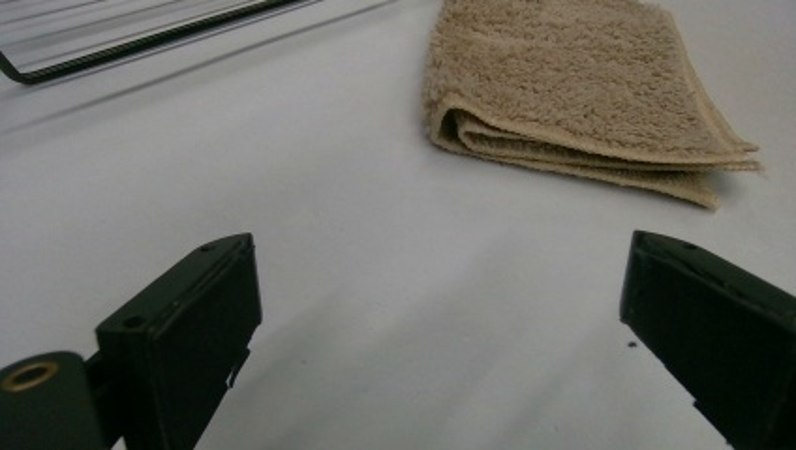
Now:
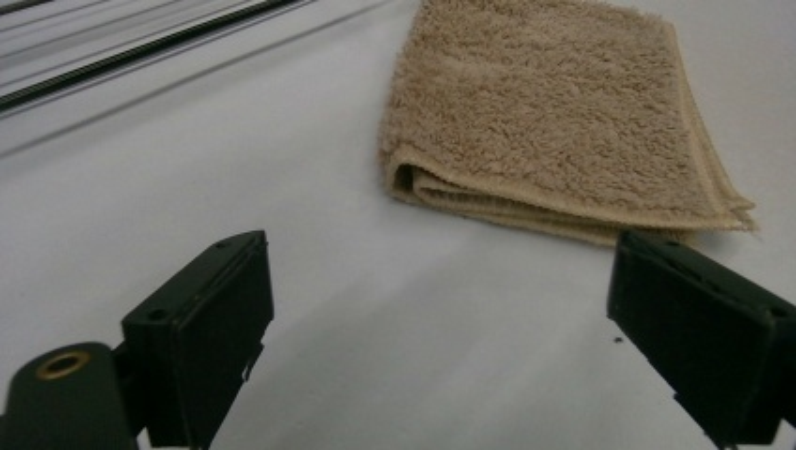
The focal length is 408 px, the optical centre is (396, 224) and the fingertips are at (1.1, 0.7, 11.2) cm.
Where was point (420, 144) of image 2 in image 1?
[465, 93]
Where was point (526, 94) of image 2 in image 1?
[550, 61]
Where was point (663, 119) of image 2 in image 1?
[671, 83]
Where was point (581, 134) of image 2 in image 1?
[601, 92]
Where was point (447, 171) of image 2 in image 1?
[490, 116]
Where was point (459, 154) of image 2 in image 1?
[497, 105]
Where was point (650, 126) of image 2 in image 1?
[660, 88]
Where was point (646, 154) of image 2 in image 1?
[659, 110]
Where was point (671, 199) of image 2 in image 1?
[686, 143]
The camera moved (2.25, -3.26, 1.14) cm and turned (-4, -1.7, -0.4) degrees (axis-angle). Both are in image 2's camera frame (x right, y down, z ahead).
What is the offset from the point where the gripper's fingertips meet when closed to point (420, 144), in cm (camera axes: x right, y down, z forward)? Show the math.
Same point in image 1: (465, 93)
Lens distortion: small
Corrected for the turn = (465, 93) rotated by (4, 1.7, 0.4) degrees = (480, 61)
Disparity in y = 61 - 144 = -83 px
Pixels from centre = 61 - 224 = -163 px
Depth = (focal length * move down - pixels from centre * move ahead) / disparity = (408 * (-3.26) - (-163) * 1.14) / (-83) = (-1330.08 - (-185.82)) / (-83) = -1144.26 / (-83) = 13.8 cm
Right of the camera = (x - centre x) * depth / focal length = (420 - 396) * 13.8 / 408 = 0.8 cm
Down from the camera = (y - centre y) * depth / focal length = (144 - 224) * 13.8 / 408 = -2.7 cm
Offset = (right, down, depth) - fingertips = (0.8, -2.7, 13.8) - (1.1, 0.7, 11.2) = (-0.3, -3.4, 2.6) cm
Would closing now pinch that exact spot? no
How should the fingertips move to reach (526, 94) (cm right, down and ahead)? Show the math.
Same point in image 1: (550, 61)
Lens distortion: small
Corrected for the turn = (550, 61) rotated by (4, 1.7, 0.4) degrees = (570, 26)
Disparity in y = 26 - 94 = -68 px
Pixels from centre = 26 - 224 = -198 px
Depth = (focal length * move down - pixels from centre * move ahead) / disparity = (408 * (-3.26) - (-198) * 1.14) / (-68) = (-1330.08 - (-225.72)) / (-68) = -1104.36 / (-68) = 16.2 cm
Right of the camera = (x - centre x) * depth / focal length = (526 - 396) * 16.2 / 408 = 5.2 cm
Down from the camera = (y - centre y) * depth / focal length = (94 - 224) * 16.2 / 408 = -5.2 cm
Offset = (right, down, depth) - fingertips = (5.2, -5.2, 16.2) - (1.1, 0.7, 11.2) = (4.1, -5.9, 5.0) cm
Would closing now pinch that exact spot? no
